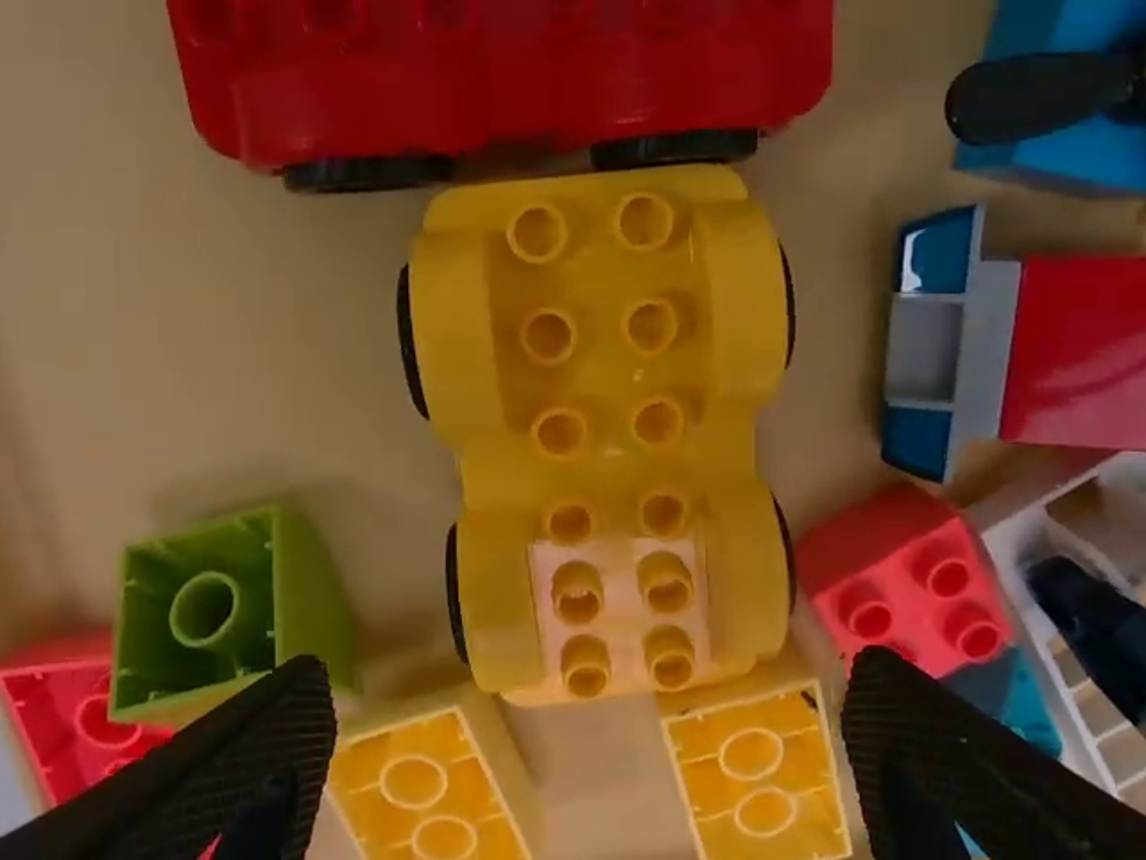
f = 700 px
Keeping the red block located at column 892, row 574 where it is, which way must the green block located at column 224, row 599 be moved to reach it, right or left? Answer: right
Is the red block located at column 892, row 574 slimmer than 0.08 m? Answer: yes
